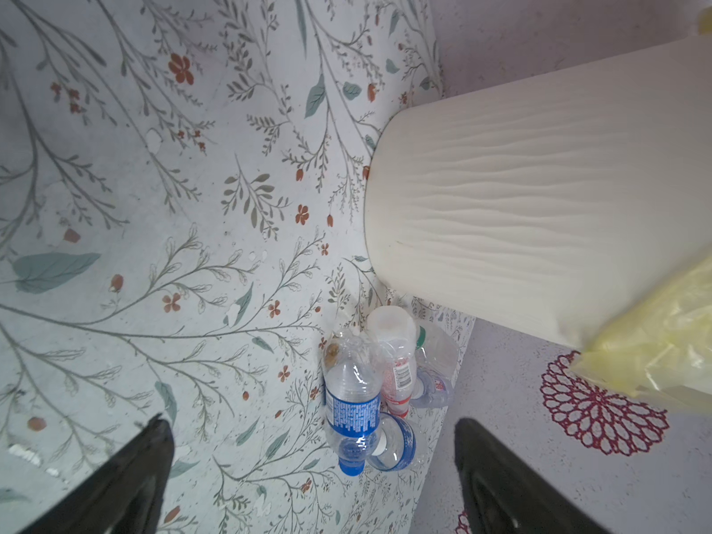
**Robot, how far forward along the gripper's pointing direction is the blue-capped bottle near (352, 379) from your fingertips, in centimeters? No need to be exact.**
14

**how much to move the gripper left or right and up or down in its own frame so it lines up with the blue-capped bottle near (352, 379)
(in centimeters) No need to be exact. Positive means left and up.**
(-4, -13)

